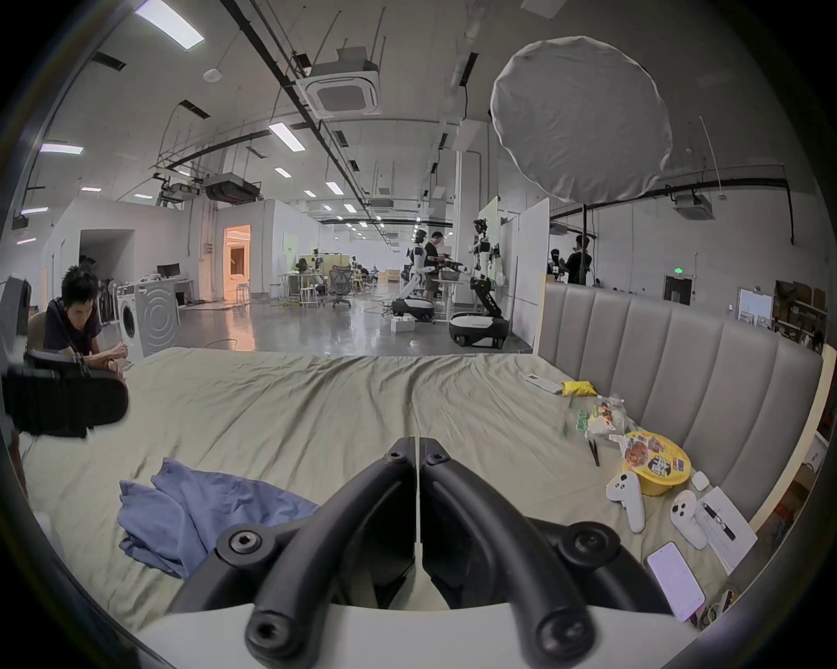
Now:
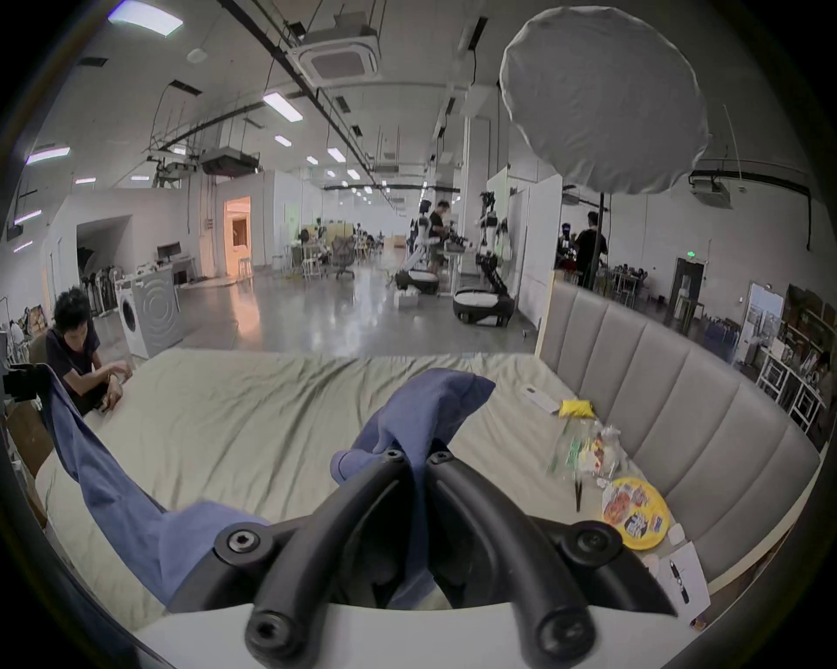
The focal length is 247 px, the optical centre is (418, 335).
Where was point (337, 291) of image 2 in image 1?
[333, 320]
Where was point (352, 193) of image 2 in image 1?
[347, 227]
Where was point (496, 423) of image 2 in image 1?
[504, 400]
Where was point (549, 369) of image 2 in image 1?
[548, 363]
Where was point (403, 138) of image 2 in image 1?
[397, 174]
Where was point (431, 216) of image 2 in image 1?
[426, 246]
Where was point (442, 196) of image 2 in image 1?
[435, 230]
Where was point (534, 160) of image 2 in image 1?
[522, 191]
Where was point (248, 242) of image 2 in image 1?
[246, 270]
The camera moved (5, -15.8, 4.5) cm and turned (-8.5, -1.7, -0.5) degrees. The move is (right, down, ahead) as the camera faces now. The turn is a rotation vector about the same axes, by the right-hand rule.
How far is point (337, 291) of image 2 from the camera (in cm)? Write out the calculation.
In image 1: (333, 320)
Lens distortion: small
Without the rotation = (333, 320) rotated by (8.5, 1.7, 0.5) degrees = (340, 282)
Disparity in y = 282 − 291 = -9 px, too small to triangulate
Estimated depth ≈ 423.7 cm
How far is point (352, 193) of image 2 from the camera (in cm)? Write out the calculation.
In image 1: (347, 227)
Lens distortion: too large to triangulate
Estimated depth ≈ 615.2 cm
